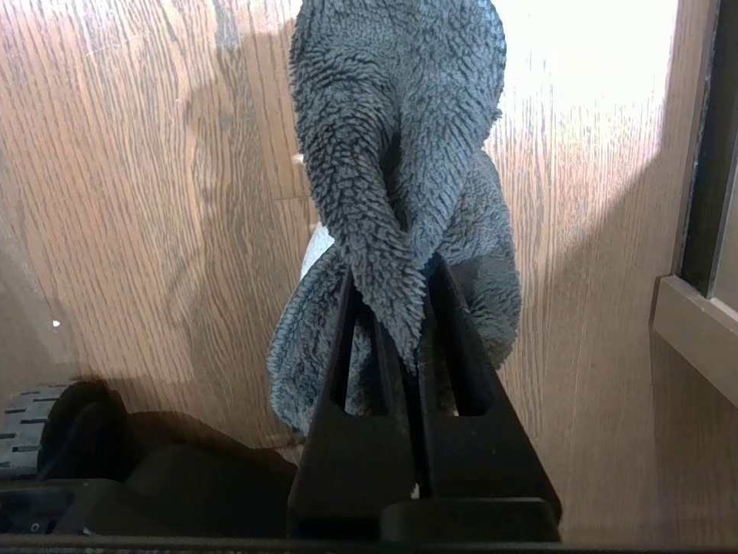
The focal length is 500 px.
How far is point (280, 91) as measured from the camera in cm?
41.8

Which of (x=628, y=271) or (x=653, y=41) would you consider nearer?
(x=653, y=41)

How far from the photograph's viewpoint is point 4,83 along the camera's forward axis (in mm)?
405

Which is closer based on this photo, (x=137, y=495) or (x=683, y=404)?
(x=137, y=495)

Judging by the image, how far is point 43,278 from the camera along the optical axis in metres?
0.48

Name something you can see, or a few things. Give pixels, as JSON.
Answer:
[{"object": "cloth", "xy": [393, 155]}]

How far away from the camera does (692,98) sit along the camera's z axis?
438mm

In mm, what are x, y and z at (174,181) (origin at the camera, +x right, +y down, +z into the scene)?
(-180, -88, 444)

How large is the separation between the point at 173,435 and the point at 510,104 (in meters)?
0.50

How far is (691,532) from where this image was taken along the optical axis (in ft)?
2.18

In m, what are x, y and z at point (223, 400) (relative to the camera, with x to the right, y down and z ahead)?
(-0.164, 0.136, 0.543)

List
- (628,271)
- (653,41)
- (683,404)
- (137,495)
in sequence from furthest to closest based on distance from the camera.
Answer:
(683,404) > (628,271) > (653,41) > (137,495)

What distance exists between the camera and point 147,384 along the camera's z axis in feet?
1.75

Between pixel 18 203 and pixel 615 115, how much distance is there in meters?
0.55

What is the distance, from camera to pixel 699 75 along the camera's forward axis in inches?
16.95

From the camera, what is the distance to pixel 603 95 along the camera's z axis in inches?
17.02

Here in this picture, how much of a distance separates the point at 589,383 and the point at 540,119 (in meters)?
0.30

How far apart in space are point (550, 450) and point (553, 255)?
254 mm
